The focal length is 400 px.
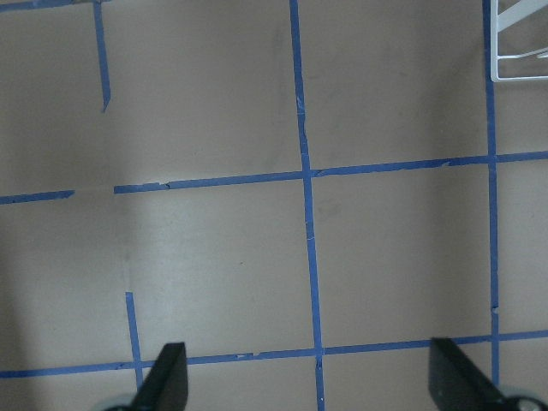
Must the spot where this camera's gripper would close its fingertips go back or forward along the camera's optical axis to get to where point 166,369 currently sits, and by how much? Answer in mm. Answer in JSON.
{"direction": "back", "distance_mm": 36}

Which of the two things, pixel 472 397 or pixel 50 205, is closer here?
pixel 472 397

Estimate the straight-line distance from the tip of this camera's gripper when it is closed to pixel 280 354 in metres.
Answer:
0.401

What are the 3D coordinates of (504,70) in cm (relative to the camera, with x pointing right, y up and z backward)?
(28.4, 16.7, -49.2)

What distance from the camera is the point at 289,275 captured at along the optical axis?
52.4cm

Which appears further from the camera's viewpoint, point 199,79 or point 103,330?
point 103,330

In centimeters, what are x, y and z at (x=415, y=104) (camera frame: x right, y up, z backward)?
(17.5, 12.6, -49.9)

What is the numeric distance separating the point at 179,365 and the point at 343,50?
1.476 ft

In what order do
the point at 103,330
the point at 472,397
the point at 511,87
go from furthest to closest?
1. the point at 103,330
2. the point at 511,87
3. the point at 472,397

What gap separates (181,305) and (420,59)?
43.9cm

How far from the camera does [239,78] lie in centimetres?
49.7

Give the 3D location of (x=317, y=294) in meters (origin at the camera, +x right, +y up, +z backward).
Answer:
(0.055, -0.118, -0.526)

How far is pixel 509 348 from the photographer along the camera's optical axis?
1.746ft

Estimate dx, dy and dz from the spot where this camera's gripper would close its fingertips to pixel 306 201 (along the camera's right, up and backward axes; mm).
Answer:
(28, 63, -353)

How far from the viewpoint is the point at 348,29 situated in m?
0.490

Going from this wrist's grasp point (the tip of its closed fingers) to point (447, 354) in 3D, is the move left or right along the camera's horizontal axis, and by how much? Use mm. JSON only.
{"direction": "right", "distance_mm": 44}

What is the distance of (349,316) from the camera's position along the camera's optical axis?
52.9 cm

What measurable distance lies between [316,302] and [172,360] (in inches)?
16.33

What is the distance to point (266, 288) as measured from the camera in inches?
20.71

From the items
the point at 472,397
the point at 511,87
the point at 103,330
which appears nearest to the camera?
the point at 472,397

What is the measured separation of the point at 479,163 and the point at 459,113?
0.068 m

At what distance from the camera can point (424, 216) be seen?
1.687ft

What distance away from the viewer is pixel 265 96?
1.639ft

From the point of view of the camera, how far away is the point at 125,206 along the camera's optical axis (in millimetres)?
516

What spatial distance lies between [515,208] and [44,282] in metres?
0.624

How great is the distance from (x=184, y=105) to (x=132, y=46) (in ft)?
0.315
